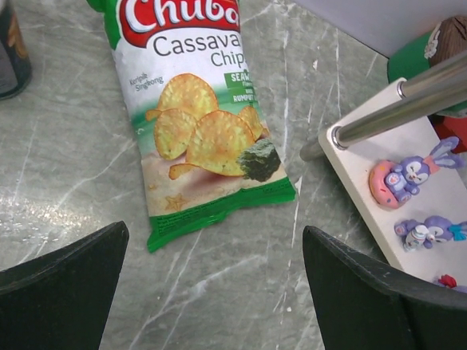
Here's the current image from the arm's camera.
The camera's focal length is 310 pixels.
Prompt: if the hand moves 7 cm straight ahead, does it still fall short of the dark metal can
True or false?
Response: True

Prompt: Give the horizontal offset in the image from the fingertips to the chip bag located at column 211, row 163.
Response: From here, 0.9 cm to the left.

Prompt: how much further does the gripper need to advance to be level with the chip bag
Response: The chip bag: 13.0 cm.

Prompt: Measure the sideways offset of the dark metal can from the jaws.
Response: That's 17.7 cm to the left.

